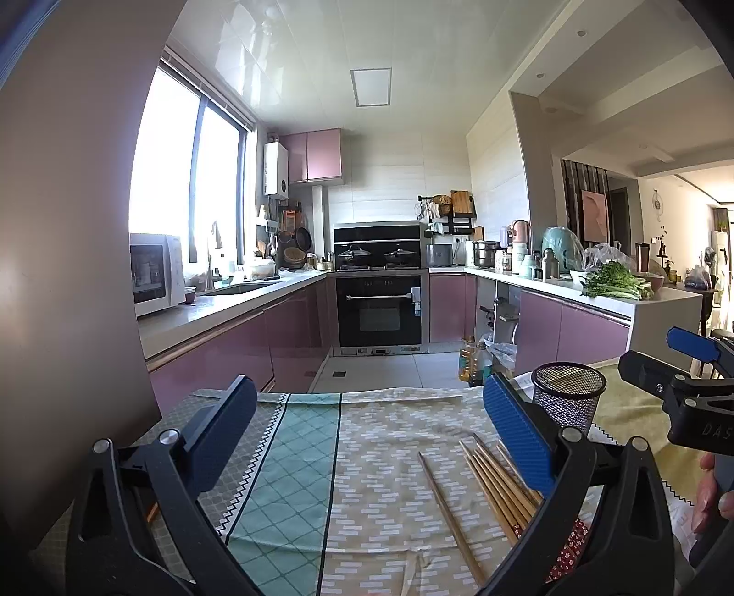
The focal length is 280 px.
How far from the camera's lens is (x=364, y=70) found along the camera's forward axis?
5.076ft

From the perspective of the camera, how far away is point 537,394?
23.8cm

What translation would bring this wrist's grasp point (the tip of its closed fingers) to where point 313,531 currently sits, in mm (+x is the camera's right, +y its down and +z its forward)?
(-48, 167, 45)

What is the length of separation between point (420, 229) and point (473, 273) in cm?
84.1

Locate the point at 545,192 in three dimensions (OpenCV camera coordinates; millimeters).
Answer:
(1265, -751, 1651)

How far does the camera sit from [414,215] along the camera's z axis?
114.47 inches

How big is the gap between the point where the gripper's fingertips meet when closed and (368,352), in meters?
2.501

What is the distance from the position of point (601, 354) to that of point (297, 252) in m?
2.674

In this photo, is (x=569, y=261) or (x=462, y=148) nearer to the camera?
(x=569, y=261)

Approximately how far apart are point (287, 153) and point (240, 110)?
30.89 inches

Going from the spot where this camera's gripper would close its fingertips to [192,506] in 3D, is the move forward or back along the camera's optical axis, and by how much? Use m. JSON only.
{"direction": "back", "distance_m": 0.092}

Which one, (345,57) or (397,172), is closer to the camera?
(345,57)

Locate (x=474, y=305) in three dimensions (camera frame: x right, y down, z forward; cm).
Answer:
(89.2, 7.3, 230.1)

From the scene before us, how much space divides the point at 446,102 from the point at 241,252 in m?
2.260

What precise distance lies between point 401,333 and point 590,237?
2.837 m

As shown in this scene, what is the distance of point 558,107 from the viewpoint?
1750mm

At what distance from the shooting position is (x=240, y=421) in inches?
3.51

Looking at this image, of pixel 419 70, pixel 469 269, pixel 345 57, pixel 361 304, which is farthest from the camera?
pixel 361 304

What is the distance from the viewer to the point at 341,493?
22.8 centimetres

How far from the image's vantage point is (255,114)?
2.019m

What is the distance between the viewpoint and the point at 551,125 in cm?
213.5

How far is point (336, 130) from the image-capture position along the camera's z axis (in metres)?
2.545

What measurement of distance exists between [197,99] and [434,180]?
8.006 feet

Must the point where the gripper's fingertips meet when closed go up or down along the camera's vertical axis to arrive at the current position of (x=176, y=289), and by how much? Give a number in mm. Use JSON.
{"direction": "up", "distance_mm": 57}

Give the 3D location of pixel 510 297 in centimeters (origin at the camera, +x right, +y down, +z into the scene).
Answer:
(90.8, 0.5, 166.7)

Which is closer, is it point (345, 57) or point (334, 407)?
point (334, 407)

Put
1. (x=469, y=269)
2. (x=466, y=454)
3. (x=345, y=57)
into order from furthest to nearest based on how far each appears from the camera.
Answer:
1. (x=469, y=269)
2. (x=345, y=57)
3. (x=466, y=454)
